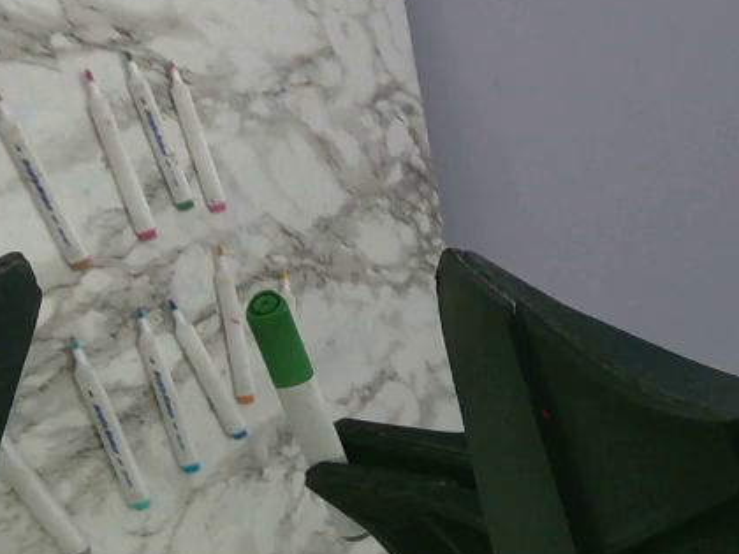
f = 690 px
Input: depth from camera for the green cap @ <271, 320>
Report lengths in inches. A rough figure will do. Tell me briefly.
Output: Looking through the camera, the green cap @ <271, 320> is about 8 inches away.
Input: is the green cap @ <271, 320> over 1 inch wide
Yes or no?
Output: No.
